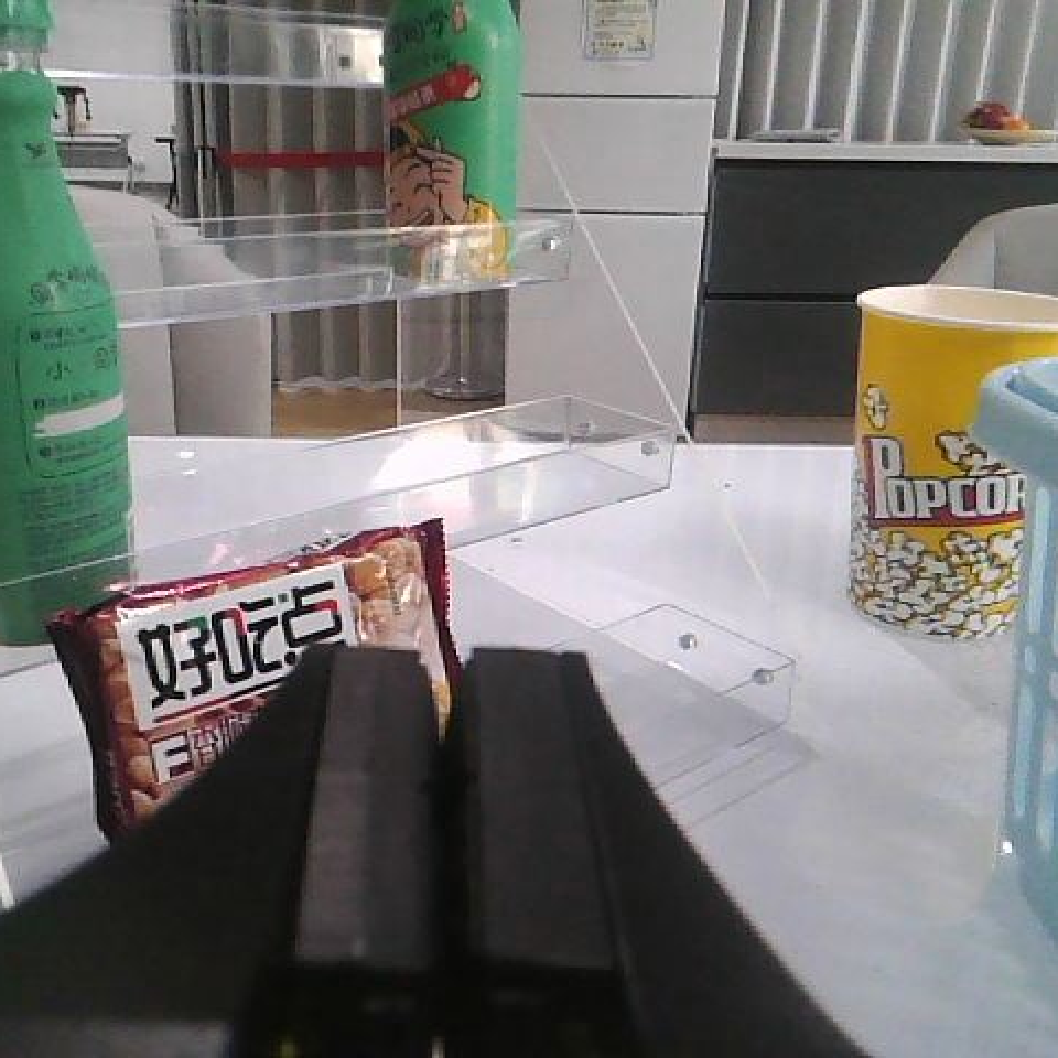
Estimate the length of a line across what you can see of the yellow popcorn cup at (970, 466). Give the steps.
Real size ≈ 19.6 cm
Edges: (956, 638), (985, 289)
Apparent size = sqrt((985 - 956)^2 + (638 - 289)^2) = 350 px
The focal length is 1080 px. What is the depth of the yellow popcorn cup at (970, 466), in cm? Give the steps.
Depth = focal length * real size / apparent size = 1080 * 19.6 / 350 = 60.5 cm
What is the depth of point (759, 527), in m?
0.753
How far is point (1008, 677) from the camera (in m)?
0.556
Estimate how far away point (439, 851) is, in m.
0.083
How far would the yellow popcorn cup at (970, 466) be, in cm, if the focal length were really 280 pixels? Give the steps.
Depth = focal length * real size / apparent size = 280 * 19.6 / 350 = 15.7 cm
